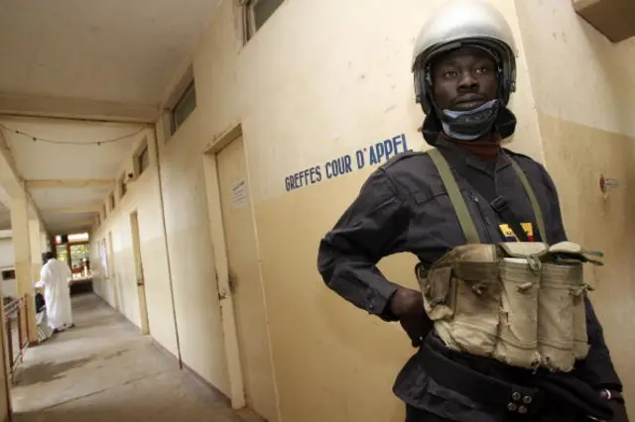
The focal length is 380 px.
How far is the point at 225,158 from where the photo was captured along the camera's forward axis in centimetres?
283

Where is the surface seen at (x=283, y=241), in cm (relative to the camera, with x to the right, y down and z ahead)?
(-18, 16, 203)

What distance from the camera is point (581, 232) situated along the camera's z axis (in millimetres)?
1200

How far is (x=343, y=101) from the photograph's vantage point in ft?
5.14

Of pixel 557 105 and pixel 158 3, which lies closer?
pixel 557 105

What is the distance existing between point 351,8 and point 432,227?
1.05 m

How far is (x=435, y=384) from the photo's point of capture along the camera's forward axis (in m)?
0.83

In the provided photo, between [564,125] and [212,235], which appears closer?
[564,125]

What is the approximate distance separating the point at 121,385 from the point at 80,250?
18.1 metres

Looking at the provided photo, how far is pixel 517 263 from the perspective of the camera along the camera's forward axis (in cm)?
72

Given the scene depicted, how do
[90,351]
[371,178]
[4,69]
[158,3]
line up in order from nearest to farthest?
[371,178]
[158,3]
[4,69]
[90,351]

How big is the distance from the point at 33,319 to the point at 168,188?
177 inches

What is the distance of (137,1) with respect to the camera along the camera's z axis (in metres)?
2.28

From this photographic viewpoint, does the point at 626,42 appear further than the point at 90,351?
No

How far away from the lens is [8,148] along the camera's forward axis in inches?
183

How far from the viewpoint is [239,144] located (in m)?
2.60

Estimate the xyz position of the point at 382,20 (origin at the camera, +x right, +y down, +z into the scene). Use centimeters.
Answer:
(23, -68, 136)

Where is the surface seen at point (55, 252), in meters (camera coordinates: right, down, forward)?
(-11.70, 1.84, 16.91)

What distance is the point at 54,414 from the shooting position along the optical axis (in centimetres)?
326

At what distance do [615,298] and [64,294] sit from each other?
28.6ft

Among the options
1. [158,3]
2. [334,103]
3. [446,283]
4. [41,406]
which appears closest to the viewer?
[446,283]

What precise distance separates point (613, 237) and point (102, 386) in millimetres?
4418

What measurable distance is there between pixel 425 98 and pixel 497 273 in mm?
511
